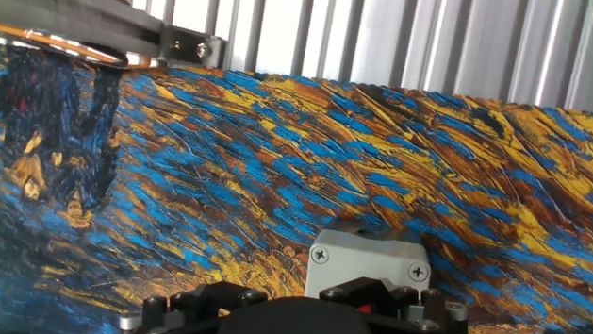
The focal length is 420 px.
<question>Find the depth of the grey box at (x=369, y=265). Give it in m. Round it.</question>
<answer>0.26 metres</answer>
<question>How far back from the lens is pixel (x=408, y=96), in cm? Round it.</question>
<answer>33 centimetres</answer>
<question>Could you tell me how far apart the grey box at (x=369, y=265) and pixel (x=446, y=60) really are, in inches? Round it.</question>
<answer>7 inches</answer>
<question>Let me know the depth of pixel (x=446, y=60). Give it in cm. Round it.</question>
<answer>32 centimetres</answer>
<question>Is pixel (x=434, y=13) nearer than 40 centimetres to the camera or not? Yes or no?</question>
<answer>yes</answer>
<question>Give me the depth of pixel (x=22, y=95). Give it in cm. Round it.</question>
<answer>41 centimetres</answer>
